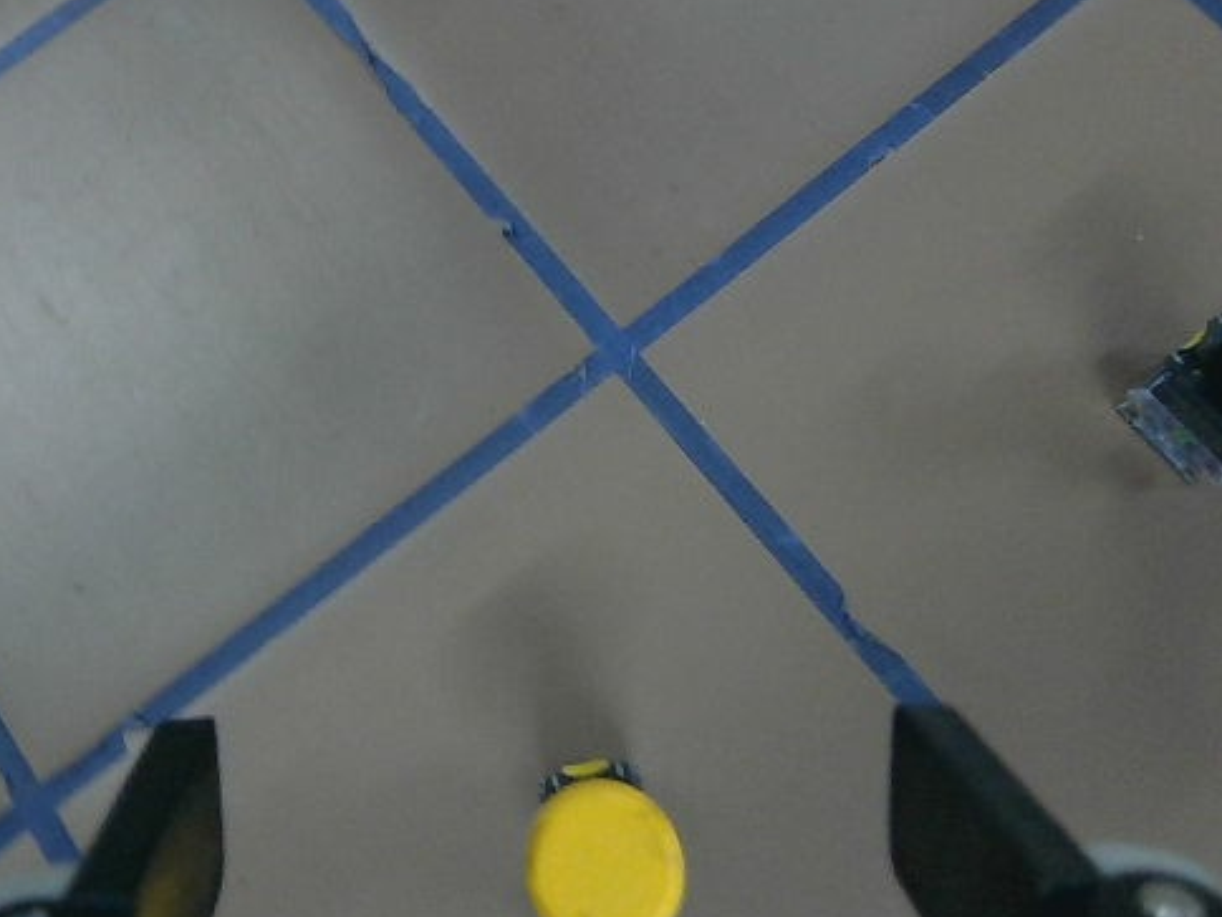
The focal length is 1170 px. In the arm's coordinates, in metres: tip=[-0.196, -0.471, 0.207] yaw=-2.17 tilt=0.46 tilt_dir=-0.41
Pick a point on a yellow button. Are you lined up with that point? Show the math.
Yellow button: at (604, 847)
Where the gripper would land: (574, 753)
Gap right in the picture ≈ 0.007 m
Gap up in the picture ≈ -0.022 m
Picture right, in the arm's axes = (cos(yaw), sin(yaw)) = (cos(-2.17), sin(-2.17)) = (-0.564, -0.826)
Picture up, in the arm's axes = (-sin(yaw), cos(yaw)) = (0.826, -0.564)
Move = gap right * picture right + gap up * picture up = 0.007 * (-0.564, -0.826) + (-0.022) * (0.826, -0.564) = (-0.022, 0.007) m
New position = tip + move = (-0.196, -0.471) + (-0.022, 0.007) = (-0.218, -0.464) m
Distance to move = sqrt((-0.022)^2 + 0.007^2) = 0.023 m
Lined up (within 0.02 m)? 0.023 >= 0.02, so no
